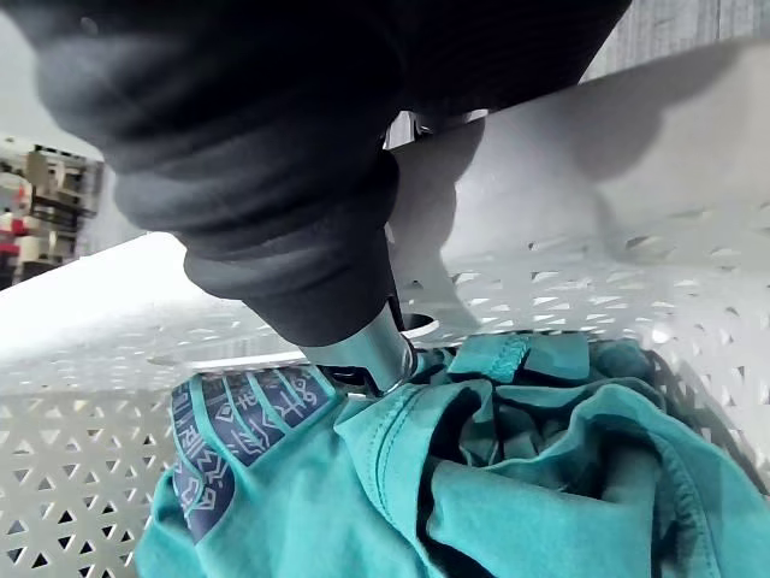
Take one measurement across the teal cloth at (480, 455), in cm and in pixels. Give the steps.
Actual size: about 21.2 cm
Edges: (176, 455), (729, 455)
Size in pixels = 729 - 176 = 553 px
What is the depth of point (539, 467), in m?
0.104
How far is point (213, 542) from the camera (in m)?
0.151
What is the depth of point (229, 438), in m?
0.174
